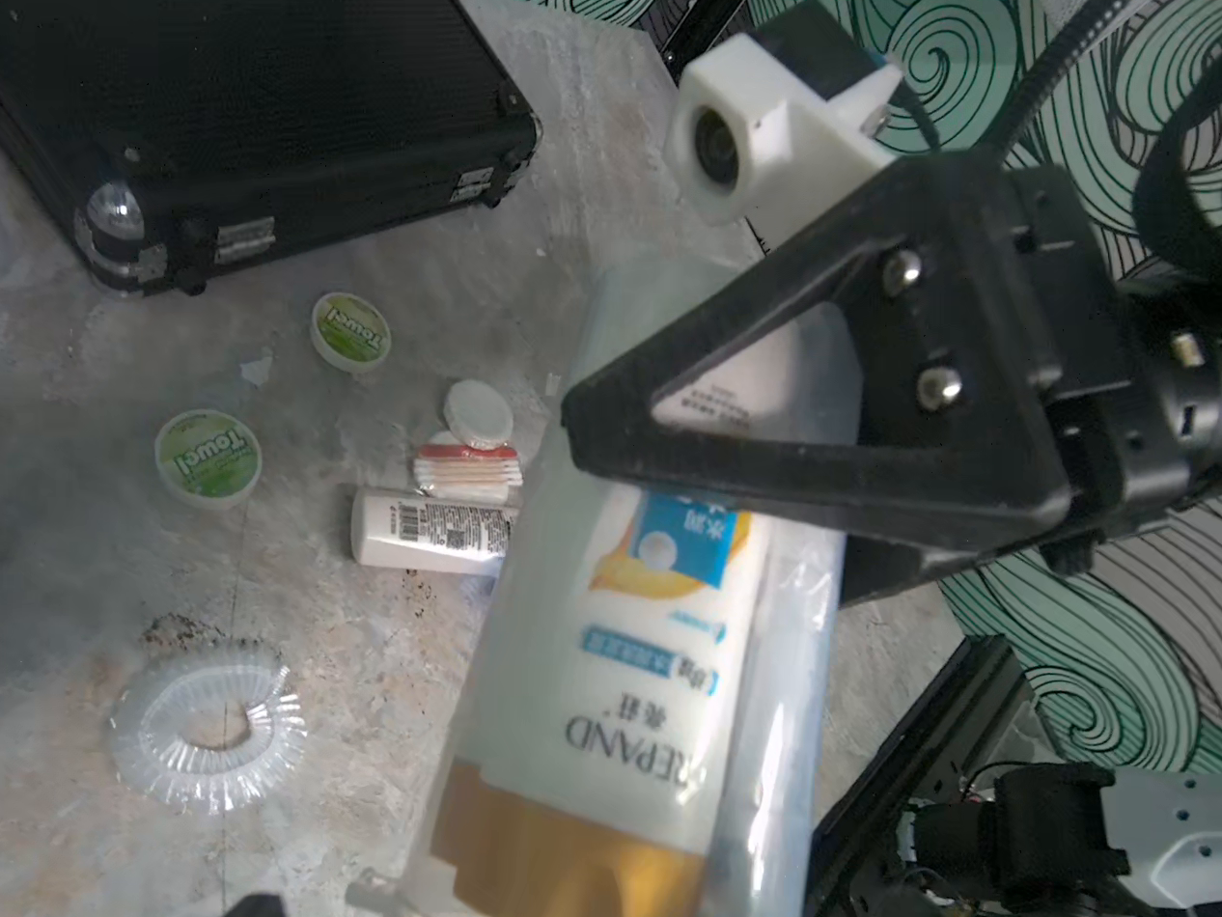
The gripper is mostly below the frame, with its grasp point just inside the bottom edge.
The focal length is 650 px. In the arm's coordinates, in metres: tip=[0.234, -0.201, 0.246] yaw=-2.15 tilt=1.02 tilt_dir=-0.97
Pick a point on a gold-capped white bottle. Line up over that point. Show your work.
Gold-capped white bottle: at (617, 676)
Spot straight below the gripper: (541, 910)
Error right in the picture ~ 0.006 m
Error up in the picture ~ 0.033 m
Picture right, in the arm's axes = (cos(yaw), sin(yaw)) = (cos(-2.15), sin(-2.15)) = (-0.547, -0.837)
Picture up, in the arm's axes = (-sin(yaw), cos(yaw)) = (0.837, -0.547)
Move = error right * picture right + error up * picture up = 0.006 * (-0.547, -0.837) + 0.033 * (0.837, -0.547) = (0.024, -0.023) m
Target = tip + move = (0.234, -0.201) + (0.024, -0.023) = (0.258, -0.224) m
Length of the move = sqrt(0.024**2 + (-0.023)**2) = 0.033 m
Lined up before moving (within 0.02 m)? 0.033 >= 0.02, so no
